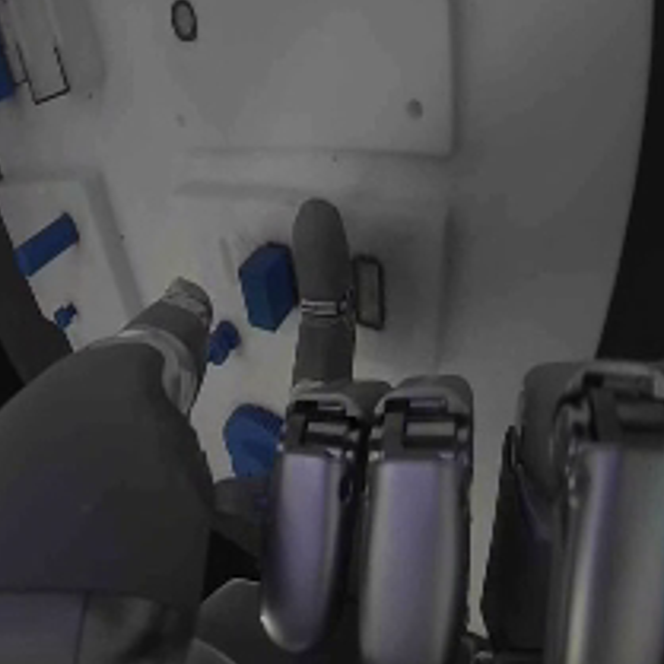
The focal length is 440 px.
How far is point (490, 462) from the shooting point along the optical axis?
17.1 cm

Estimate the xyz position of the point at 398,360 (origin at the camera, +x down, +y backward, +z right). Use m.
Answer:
(0.008, -0.160, 0.024)

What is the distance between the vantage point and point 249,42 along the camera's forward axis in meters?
0.124

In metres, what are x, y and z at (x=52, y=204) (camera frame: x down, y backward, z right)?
(-0.064, -0.222, -0.167)

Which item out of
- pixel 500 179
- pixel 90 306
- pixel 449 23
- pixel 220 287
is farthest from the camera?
pixel 90 306

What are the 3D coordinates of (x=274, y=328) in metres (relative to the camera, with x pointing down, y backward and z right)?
(-0.001, -0.160, -0.021)

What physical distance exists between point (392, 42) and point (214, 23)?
6.1 centimetres

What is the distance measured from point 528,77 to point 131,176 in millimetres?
178

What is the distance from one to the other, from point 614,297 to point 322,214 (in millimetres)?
96

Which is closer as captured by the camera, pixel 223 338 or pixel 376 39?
pixel 376 39

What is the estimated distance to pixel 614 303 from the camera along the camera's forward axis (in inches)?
4.90

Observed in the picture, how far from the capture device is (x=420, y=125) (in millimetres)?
115

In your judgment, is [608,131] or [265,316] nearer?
[608,131]

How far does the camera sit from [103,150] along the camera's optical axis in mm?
196

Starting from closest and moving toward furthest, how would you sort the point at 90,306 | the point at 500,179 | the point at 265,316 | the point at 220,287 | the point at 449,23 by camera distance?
the point at 449,23, the point at 500,179, the point at 265,316, the point at 220,287, the point at 90,306

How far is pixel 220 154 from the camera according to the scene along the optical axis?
0.162 metres

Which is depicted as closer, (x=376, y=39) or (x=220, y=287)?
(x=376, y=39)

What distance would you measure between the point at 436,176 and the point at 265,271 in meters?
0.063

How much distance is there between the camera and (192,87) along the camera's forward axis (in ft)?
0.466

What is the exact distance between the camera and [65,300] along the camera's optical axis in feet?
0.902

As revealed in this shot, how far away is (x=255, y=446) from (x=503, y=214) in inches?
6.35

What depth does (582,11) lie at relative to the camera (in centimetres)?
8.8

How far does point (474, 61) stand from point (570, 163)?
0.110 feet
